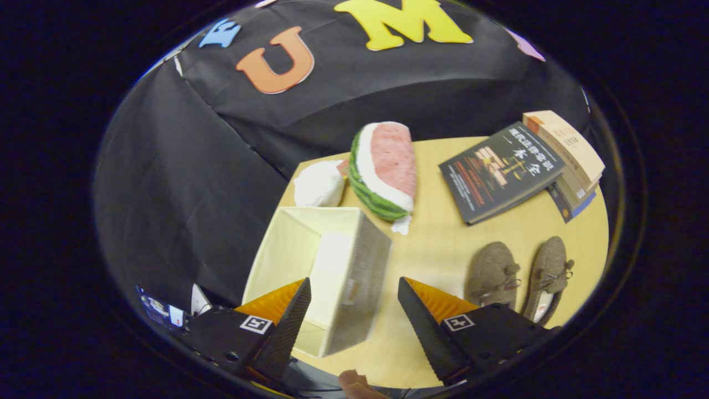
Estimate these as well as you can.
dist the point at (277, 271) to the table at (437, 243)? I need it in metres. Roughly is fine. 0.34 metres
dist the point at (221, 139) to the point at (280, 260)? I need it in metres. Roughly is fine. 0.81 metres
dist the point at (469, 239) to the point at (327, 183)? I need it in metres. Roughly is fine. 0.36 metres
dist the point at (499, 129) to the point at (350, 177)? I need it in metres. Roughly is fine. 0.59 metres
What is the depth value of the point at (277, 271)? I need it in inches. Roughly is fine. 13 inches
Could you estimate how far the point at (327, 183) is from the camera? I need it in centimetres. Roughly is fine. 45 centimetres
